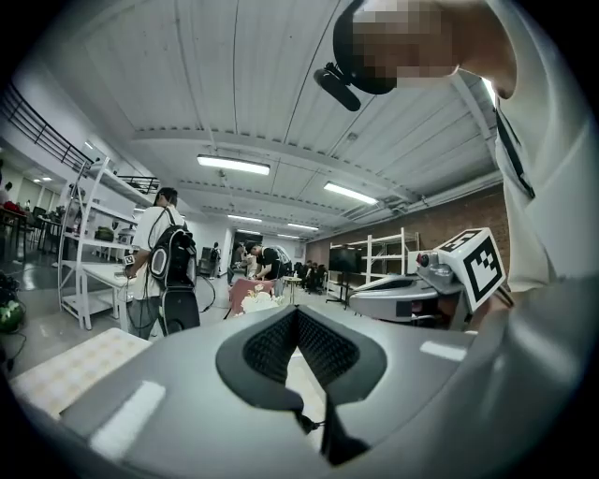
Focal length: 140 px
> What's the depth to point (276,156) in m?
It's 2.35 meters away.
> I need to know: is point (388,163) over 0.9 meters from the camera?
Yes
> How far back from the lens is point (402,172) in m?
Its depth is about 2.22 meters.
> What distance is point (327,264) from the camera at in m?
It's 5.10 meters away.
> Has point (354,175) got more than 3.9 meters of space between it and the camera?
No
> Looking at this photo, what's the depth of point (326,267) in m?
I'd estimate 5.14 meters.
> What's the z-distance of point (235,228) from the camera in m?
5.30 meters, roughly.
